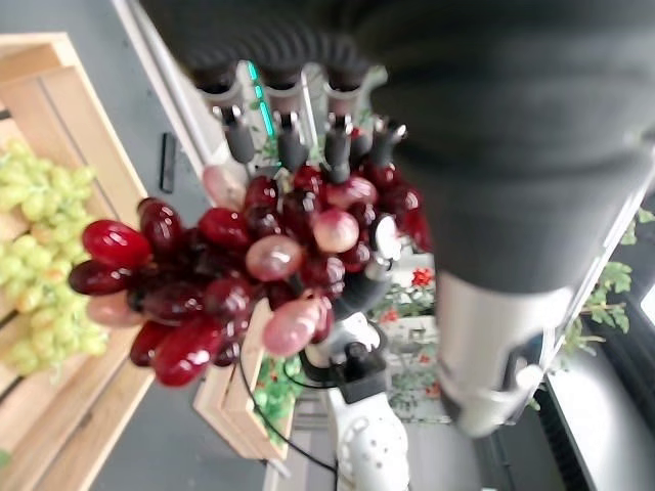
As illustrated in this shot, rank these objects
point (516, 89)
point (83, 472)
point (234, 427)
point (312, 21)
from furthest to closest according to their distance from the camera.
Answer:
1. point (234, 427)
2. point (83, 472)
3. point (312, 21)
4. point (516, 89)

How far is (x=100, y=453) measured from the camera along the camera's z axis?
32.8 cm

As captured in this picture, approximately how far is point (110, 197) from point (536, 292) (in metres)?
0.535

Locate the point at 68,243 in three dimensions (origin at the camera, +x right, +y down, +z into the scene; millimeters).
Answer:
(-331, -24, 399)

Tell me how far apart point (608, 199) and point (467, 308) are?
39 millimetres

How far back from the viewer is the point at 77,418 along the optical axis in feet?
1.213

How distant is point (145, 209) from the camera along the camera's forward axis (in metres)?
0.173

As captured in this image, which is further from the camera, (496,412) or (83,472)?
(83,472)

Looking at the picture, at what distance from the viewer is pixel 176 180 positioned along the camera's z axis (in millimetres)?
791

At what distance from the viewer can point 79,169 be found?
41.9cm

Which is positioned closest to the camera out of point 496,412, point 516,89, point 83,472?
point 516,89

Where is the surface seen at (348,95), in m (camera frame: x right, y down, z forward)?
(0.007, -0.082, 0.157)

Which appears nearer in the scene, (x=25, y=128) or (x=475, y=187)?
(x=475, y=187)

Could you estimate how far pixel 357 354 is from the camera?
29.6 centimetres

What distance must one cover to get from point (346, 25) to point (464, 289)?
6.7 centimetres

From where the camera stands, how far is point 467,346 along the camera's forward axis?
0.096 m

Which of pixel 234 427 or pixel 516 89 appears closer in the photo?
pixel 516 89

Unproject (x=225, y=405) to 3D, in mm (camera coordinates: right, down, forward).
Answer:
(-231, 304, 682)

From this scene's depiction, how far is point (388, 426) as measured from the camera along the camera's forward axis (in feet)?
1.066

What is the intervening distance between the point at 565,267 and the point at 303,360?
11.34 inches

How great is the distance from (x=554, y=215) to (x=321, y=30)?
6.4 centimetres

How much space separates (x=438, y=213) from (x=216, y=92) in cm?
9.8

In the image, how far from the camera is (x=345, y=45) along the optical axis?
0.250ft
